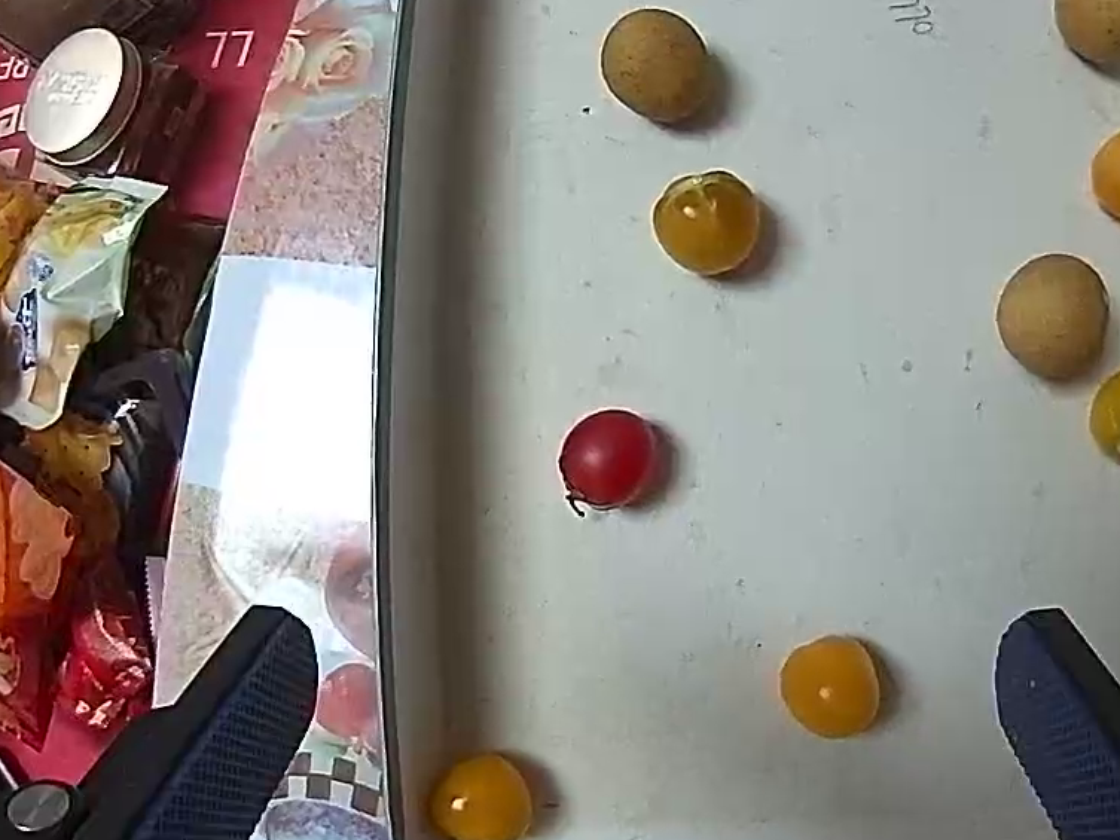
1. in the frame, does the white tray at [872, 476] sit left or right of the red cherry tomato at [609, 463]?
right
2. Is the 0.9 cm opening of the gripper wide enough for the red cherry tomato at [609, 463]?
No.
